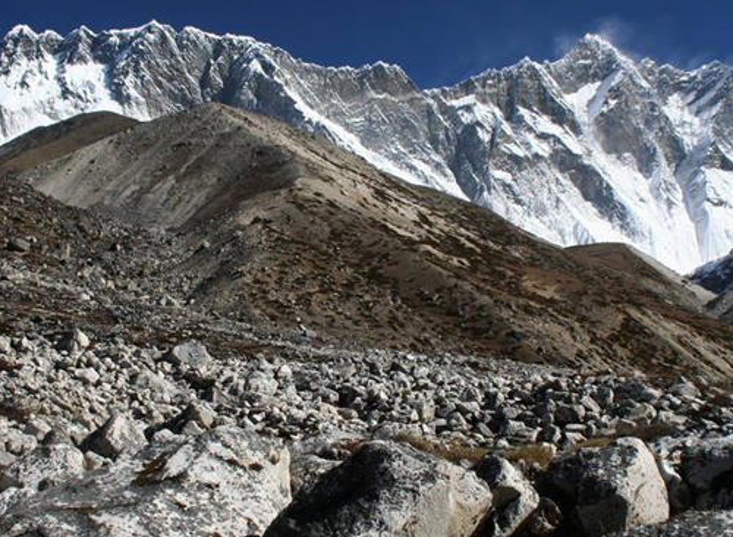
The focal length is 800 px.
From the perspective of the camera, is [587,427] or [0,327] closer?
[587,427]

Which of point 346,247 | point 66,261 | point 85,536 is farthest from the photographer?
point 346,247

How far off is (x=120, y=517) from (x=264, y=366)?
64.3 feet

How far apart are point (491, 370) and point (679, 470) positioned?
2877 centimetres

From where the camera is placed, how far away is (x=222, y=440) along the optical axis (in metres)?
12.4

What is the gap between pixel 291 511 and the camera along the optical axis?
10.9 m

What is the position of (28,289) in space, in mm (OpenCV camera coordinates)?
(-16745, 1095, 40722)

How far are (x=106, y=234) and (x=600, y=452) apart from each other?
6237 centimetres

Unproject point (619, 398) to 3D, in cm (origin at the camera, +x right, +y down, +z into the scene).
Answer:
(882, 453, 2723)

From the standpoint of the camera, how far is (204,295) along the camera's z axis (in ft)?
202

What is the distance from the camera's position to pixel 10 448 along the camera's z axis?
1692 centimetres

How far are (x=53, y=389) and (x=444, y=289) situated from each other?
47.9 metres

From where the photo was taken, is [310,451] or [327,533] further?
[310,451]

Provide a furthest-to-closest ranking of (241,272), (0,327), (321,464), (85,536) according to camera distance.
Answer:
1. (241,272)
2. (0,327)
3. (321,464)
4. (85,536)

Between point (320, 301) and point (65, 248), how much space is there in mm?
18490

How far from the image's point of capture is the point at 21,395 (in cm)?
2239

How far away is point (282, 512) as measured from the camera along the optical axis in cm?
1101

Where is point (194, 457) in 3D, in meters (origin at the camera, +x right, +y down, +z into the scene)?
(-2.52, 2.77, 11.80)

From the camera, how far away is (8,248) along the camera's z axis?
48.9 metres

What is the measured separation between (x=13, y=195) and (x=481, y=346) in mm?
37115

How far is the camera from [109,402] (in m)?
23.5

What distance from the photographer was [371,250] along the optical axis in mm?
77585

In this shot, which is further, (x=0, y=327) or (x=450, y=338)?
(x=450, y=338)
